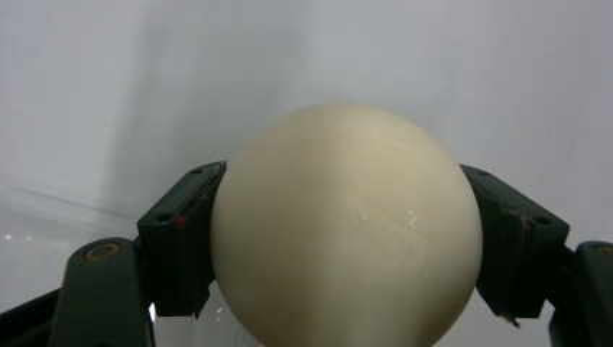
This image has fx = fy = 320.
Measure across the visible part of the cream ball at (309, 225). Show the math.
Physical size ≈ 6.5 cm
Edge pixels: (211, 225), (480, 225)
Apparent size = 480 − 211 = 269 px
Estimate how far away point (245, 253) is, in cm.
7.1
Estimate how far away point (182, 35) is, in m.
0.136
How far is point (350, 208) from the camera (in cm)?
6.6
